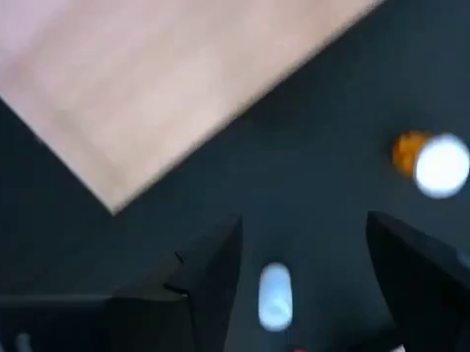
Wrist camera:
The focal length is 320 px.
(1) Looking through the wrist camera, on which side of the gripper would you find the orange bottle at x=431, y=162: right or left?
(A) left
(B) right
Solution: B
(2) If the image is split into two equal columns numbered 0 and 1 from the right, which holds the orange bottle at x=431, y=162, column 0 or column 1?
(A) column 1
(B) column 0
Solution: B
